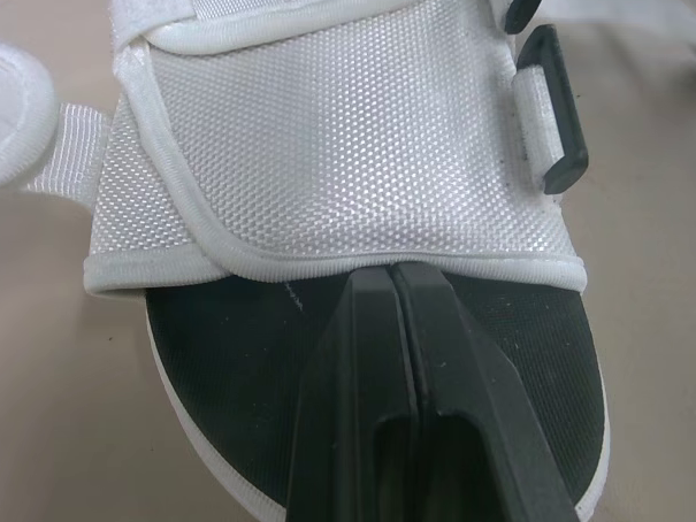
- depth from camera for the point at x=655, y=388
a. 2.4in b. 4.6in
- b
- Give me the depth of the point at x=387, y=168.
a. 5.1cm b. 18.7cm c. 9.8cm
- c
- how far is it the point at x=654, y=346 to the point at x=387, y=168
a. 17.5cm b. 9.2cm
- b
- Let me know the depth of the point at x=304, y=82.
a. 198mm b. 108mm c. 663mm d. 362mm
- b
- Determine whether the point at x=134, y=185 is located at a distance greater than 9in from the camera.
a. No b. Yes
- a
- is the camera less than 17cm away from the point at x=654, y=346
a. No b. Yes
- b
